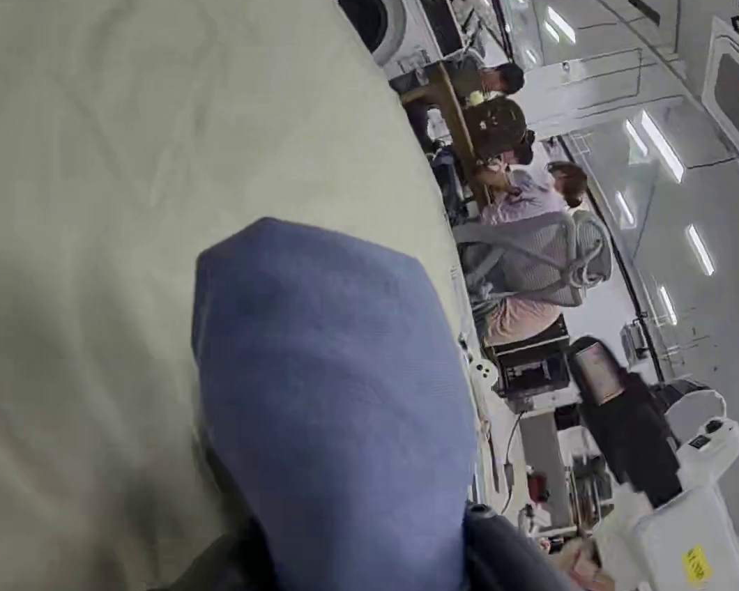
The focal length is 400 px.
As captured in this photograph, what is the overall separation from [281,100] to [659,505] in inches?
16.06

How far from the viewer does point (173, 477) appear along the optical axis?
0.402 ft

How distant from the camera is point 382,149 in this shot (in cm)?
62.5

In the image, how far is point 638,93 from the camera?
536.0 centimetres

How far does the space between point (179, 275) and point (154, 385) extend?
0.051 m

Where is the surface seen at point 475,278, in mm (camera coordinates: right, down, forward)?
(433, -72, 1582)

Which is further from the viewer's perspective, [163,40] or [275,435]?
[163,40]

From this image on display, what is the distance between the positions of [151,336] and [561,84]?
286.80 inches

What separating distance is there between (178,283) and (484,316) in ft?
6.815

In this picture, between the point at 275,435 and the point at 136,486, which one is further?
the point at 136,486

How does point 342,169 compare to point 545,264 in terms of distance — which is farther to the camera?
point 545,264

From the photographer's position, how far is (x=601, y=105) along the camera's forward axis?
5.696 metres

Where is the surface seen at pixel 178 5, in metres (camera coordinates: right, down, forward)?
(-0.121, -0.187, 0.191)

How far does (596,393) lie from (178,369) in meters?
0.244

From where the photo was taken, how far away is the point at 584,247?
4.528 ft

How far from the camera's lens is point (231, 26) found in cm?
25.1

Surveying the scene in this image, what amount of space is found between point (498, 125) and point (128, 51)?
5.341ft

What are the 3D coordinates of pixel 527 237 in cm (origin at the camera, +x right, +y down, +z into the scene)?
(60.6, -22.8, 144.4)

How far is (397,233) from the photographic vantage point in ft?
1.782

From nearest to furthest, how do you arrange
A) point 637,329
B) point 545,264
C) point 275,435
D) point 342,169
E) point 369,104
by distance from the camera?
point 275,435 → point 342,169 → point 369,104 → point 545,264 → point 637,329

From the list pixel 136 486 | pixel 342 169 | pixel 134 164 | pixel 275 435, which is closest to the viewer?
pixel 275 435

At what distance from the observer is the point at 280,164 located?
0.274 metres

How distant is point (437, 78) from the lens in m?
1.338
